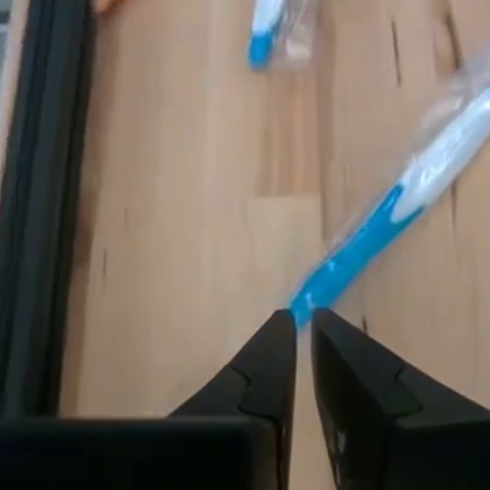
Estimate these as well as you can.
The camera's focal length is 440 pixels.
Input: How far does the hand have to reach forward to get level with the blue wrapped toothbrush located at (413,191)?
A. 8.9 centimetres
B. 4.5 centimetres
Output: B
Input: Estimate how far the blue wrapped toothbrush located at (413,191) sits to the left or right of the gripper tips.
A. right 3.8 centimetres
B. left 3.8 centimetres
Output: A
Input: From what the wrist cam shows, up or down to be dead-on the blue wrapped toothbrush located at (413,191)?
A. up
B. down
Output: A
